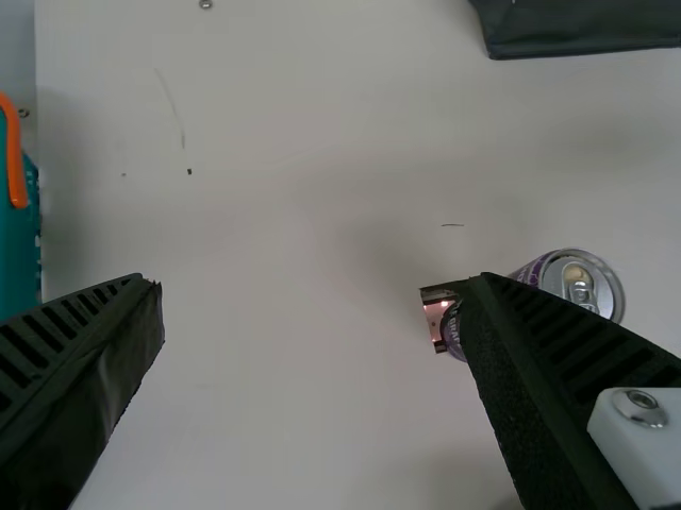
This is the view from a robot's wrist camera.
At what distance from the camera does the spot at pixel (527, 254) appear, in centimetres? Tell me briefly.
The estimated depth of the spot at pixel (527, 254) from the camera is 41.2 centimetres.
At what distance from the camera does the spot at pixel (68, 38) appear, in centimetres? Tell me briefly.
The estimated depth of the spot at pixel (68, 38) from the camera is 41.6 centimetres.
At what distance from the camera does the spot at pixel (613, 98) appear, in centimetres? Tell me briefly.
The estimated depth of the spot at pixel (613, 98) from the camera is 49.8 centimetres.
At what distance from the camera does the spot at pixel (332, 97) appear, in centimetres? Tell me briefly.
The estimated depth of the spot at pixel (332, 97) from the camera is 43.9 centimetres.
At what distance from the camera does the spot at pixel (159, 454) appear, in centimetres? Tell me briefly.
The estimated depth of the spot at pixel (159, 454) from the camera is 31.0 centimetres.
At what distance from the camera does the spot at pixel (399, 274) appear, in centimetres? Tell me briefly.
The estimated depth of the spot at pixel (399, 274) from the camera is 38.5 centimetres.
